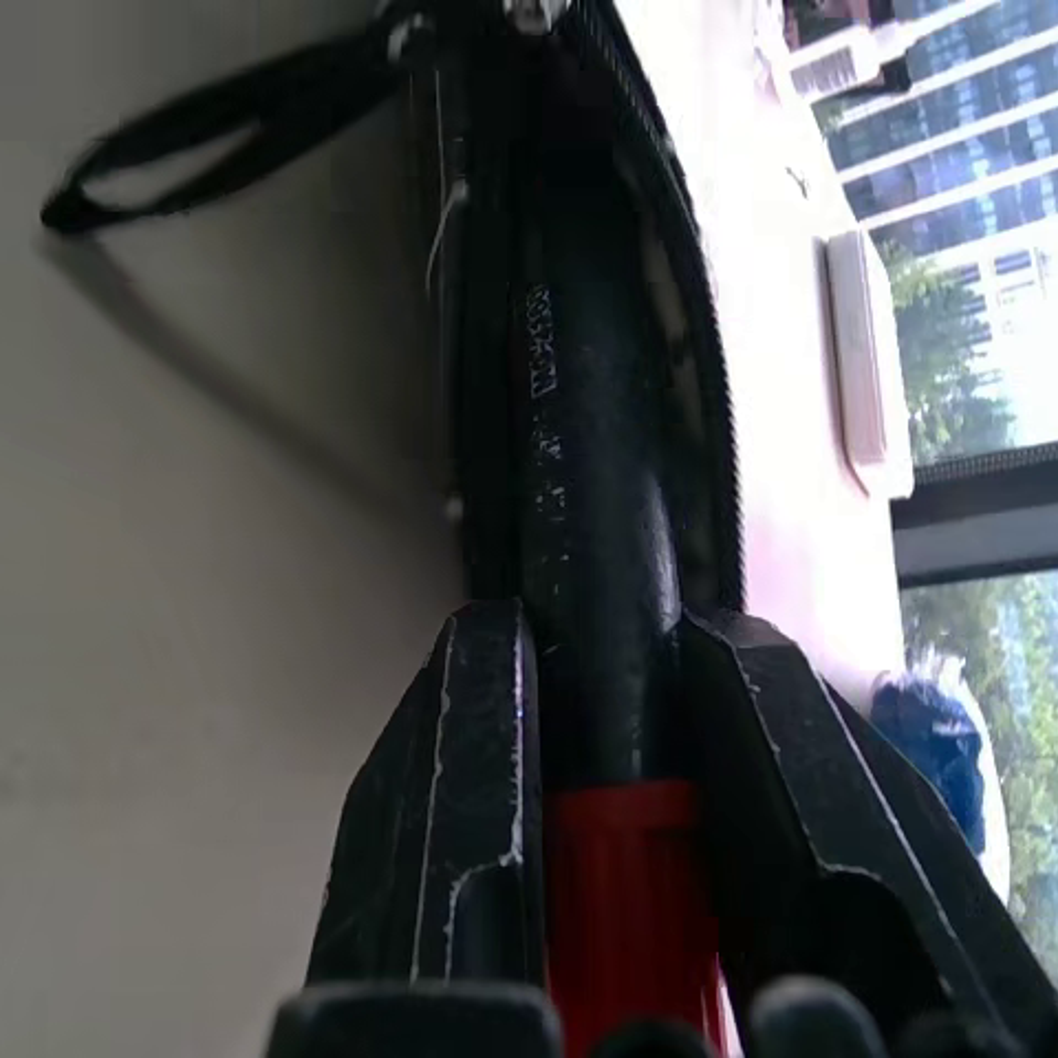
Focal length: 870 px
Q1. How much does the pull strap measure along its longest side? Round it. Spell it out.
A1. Six centimetres

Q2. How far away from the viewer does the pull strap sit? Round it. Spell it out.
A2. Thirteen centimetres

